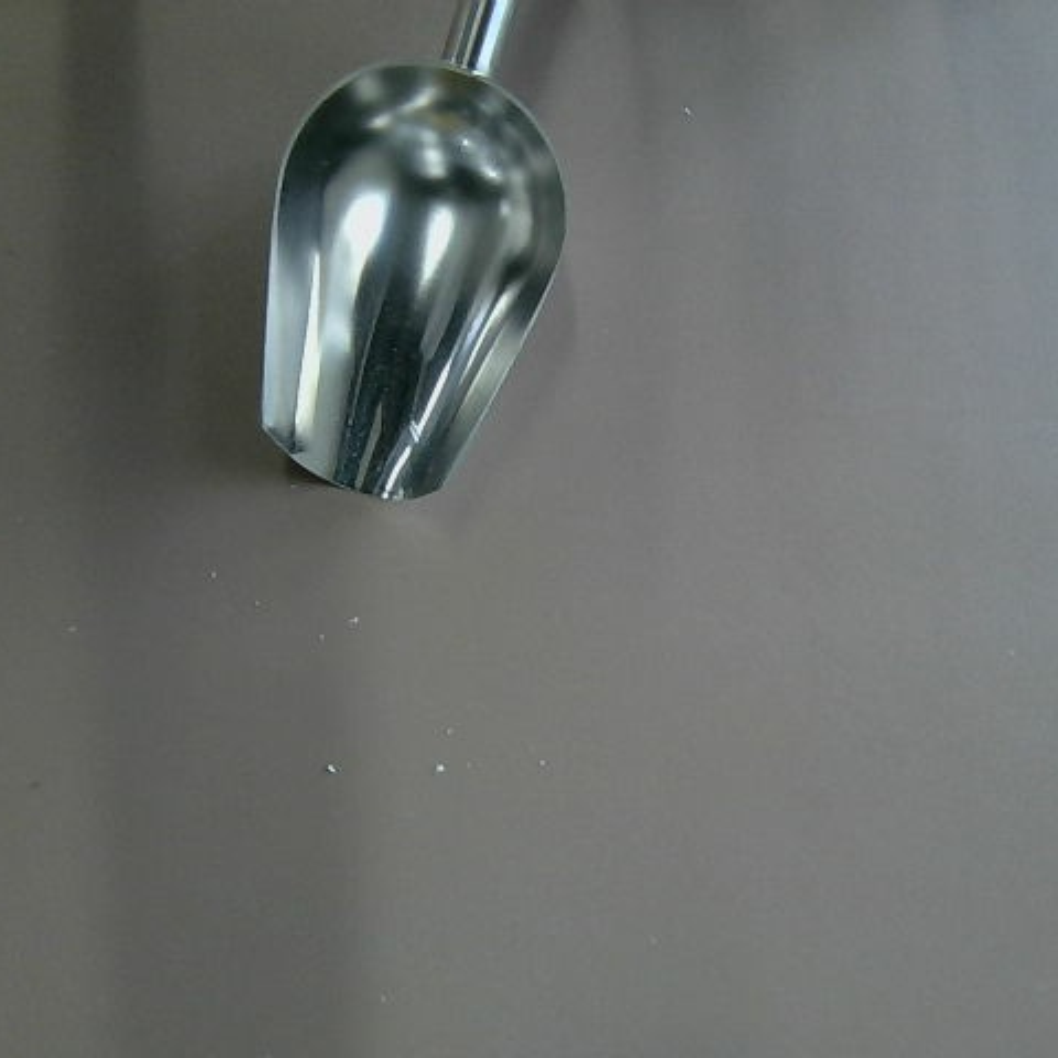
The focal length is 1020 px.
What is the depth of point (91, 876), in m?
0.372
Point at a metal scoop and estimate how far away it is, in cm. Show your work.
Location: (413, 276)
Edge pixels: (400, 500), (429, 64)
Span in pixels = sqrt((429 - 400)^2 + (500 - 64)^2) = 437 px
Physical span ≈ 14.5 cm
Depth = focal length * physical span / span in pixels = 1020 * 14.5 / 437 = 33.8 cm
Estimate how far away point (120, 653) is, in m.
0.373
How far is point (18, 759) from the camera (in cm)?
37.1
